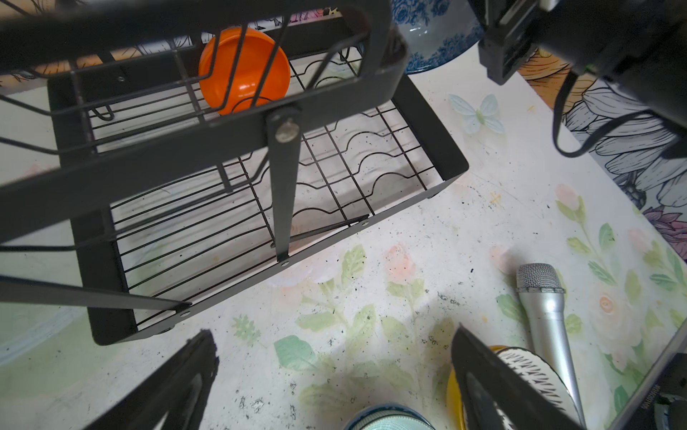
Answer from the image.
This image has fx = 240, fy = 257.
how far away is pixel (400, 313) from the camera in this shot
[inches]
11.8 inches
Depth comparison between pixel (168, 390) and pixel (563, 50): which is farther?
pixel (563, 50)
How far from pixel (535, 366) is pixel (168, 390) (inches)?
12.4 inches
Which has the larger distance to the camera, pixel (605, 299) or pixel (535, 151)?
pixel (535, 151)
